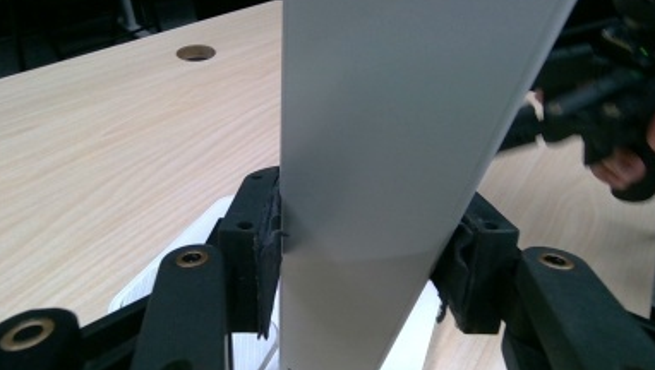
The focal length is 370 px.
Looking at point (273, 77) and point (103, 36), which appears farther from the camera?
point (103, 36)

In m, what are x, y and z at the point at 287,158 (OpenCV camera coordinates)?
(-0.008, -0.006, 0.077)

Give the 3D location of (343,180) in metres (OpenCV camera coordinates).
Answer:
(0.003, -0.001, 0.077)

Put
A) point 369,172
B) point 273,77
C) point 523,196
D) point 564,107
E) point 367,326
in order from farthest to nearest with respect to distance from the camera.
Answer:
1. point 273,77
2. point 523,196
3. point 564,107
4. point 367,326
5. point 369,172

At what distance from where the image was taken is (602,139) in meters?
0.176

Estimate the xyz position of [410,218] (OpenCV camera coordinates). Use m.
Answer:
(0.017, 0.007, 0.078)

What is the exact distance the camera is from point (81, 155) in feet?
1.037

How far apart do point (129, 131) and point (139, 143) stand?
0.023m

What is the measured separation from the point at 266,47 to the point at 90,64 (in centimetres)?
21.5

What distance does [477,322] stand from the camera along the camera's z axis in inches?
3.11

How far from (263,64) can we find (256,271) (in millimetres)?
430

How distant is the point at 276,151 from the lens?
34.2 centimetres

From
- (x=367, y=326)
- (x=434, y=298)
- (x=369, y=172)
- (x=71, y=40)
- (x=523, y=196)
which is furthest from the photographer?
(x=71, y=40)

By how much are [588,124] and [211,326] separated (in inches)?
7.60

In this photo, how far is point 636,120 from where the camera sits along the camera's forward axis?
174 millimetres

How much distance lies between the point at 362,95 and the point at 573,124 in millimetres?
163

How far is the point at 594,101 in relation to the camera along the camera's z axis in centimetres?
18.0

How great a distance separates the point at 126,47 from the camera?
46.8 cm

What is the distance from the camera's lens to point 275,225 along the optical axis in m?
0.086

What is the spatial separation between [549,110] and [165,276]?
188mm

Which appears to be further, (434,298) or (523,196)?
(523,196)

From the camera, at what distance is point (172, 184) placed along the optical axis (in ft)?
0.986

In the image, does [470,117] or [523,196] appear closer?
[470,117]
